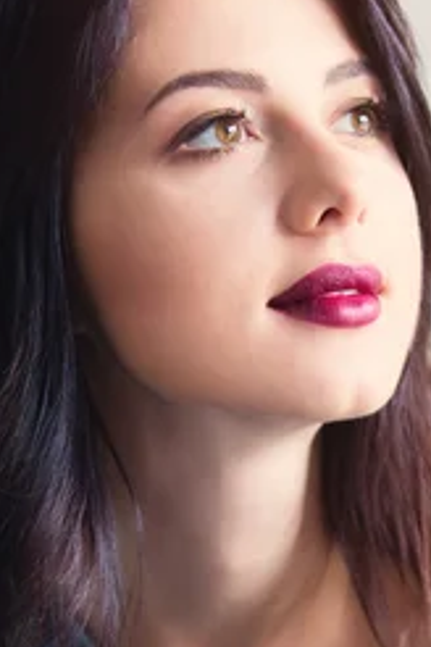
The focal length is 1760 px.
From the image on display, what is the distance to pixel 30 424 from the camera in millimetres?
899

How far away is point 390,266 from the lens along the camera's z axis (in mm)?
838

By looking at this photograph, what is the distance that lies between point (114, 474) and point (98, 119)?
8.2 inches

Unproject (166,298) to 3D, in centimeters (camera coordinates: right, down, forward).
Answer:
(-2, -1, 83)

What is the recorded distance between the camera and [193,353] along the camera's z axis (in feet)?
2.71

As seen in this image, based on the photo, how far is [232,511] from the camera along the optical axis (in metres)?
0.93

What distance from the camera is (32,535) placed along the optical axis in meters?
0.90

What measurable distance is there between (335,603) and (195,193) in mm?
277

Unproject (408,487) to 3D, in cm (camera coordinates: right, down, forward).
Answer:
(11, 9, 95)

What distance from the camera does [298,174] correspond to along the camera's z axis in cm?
83

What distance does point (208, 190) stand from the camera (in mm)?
832

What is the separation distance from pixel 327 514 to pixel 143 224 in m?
0.23

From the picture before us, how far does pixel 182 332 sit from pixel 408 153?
168 millimetres

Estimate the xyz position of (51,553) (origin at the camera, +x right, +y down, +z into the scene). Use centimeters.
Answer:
(-8, 12, 90)

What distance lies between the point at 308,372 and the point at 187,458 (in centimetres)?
14

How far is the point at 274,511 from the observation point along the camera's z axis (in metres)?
0.94

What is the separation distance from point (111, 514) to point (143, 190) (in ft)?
0.62

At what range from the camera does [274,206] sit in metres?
0.83
